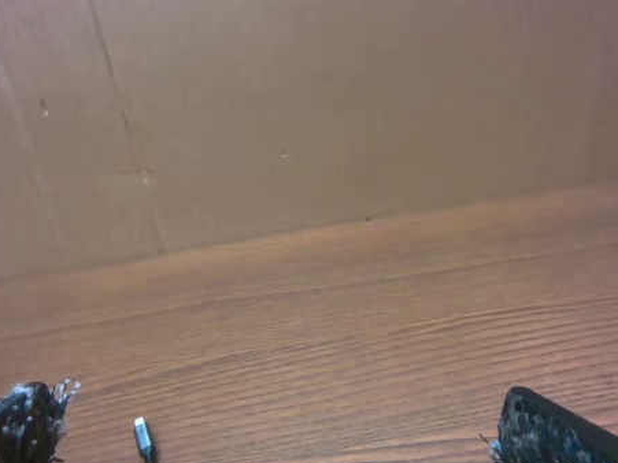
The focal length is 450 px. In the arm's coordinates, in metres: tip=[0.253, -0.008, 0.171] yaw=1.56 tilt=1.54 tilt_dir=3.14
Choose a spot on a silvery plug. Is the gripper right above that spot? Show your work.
Silvery plug: pixel (143, 436)
Where the gripper would land: below the picture
Gap right in the picture ≈ -0.136 m
Gap up in the picture ≈ 0.158 m
Picture right, in the arm's axes = (cos(yaw), sin(yaw)) = (cos(1.56), sin(1.56)) = (0.011, 1.000)
Picture up, in the arm's axes = (-sin(yaw), cos(yaw)) = (-1.000, 0.011)
Move = gap right × picture right + gap up × picture up = -0.136 × (0.011, 1.000) + 0.158 × (-1.000, 0.011) = (-0.159, -0.134) m
Target = tip + move = (0.253, -0.008) + (-0.159, -0.134) = (0.094, -0.142) m
Distance to move = √((-0.159)² + (-0.134)²) = 0.208 m
Lined up (within 0.02 m)? 0.208 ≥ 0.02, so no
